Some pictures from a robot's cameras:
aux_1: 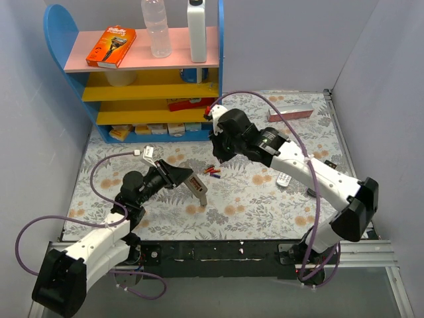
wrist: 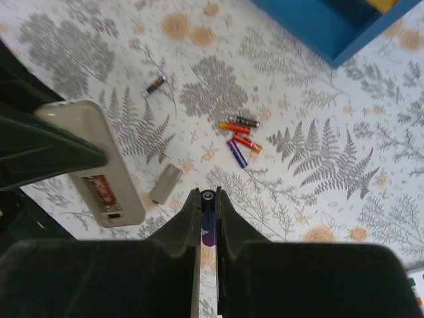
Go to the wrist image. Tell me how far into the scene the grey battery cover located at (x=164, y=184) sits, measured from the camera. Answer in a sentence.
The depth is 0.370 metres.

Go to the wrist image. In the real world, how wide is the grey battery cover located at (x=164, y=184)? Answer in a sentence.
It measures about 0.026 metres.

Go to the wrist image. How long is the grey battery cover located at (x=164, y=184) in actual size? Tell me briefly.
Probably 0.058 metres.

